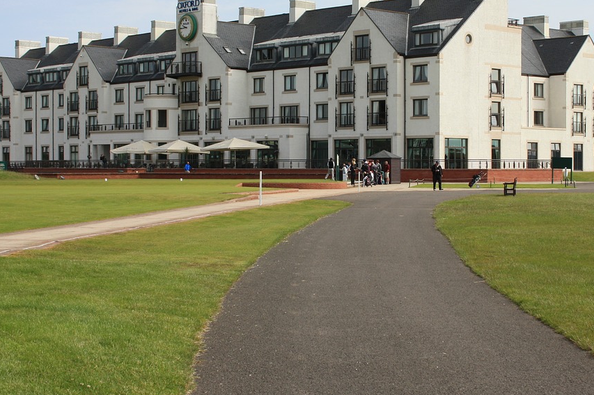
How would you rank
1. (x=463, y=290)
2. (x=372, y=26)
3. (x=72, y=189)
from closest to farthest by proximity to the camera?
(x=463, y=290) < (x=72, y=189) < (x=372, y=26)

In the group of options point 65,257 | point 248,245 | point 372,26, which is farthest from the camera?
point 372,26

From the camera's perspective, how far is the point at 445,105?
71092 mm

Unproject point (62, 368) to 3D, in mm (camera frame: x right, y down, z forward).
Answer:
(-2317, 1695, 8740)

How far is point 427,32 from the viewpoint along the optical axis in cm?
7288

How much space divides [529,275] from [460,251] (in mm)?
4247

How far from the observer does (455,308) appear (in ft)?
42.0

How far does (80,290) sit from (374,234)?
40.4 ft

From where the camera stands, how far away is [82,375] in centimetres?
857

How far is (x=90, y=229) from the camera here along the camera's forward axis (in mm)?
24880

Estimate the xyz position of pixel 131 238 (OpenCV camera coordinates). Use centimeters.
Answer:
(-423, 105, 2240)

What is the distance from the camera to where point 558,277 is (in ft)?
50.7

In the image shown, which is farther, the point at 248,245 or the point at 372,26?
the point at 372,26

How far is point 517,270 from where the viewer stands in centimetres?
1648

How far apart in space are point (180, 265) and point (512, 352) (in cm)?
874

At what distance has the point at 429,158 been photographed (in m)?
71.3

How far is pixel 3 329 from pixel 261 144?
70.3 metres

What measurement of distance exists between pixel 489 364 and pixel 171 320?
437 cm

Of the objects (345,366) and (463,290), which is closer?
(345,366)

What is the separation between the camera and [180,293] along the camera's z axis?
45.4ft

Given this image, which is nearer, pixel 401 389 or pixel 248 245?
pixel 401 389

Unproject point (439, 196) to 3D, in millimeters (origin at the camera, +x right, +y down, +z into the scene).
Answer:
(7457, -53, 44970)

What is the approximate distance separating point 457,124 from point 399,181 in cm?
1044
